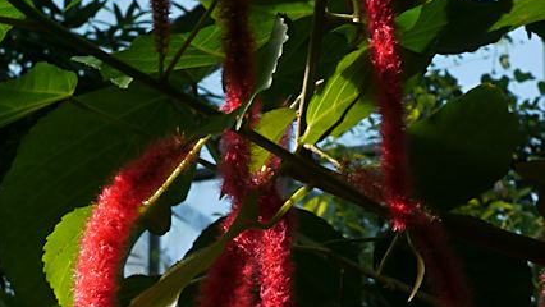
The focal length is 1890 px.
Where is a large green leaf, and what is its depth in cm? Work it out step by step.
Pixel: (69, 174)
Endpoints: (3, 264), (136, 87)
Apparent size = sqrt((136 - 3)^2 + (264 - 87)^2) = 221 px
Physical size ≈ 13.4 cm
Distance = focal length * physical size / apparent size = 1890 * 13.4 / 221 = 114.6 cm
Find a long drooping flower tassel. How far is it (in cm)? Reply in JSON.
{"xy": [238, 248], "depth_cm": 90.4}
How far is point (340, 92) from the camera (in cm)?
100.4
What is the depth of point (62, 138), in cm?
113.7
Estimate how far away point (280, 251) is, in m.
0.941
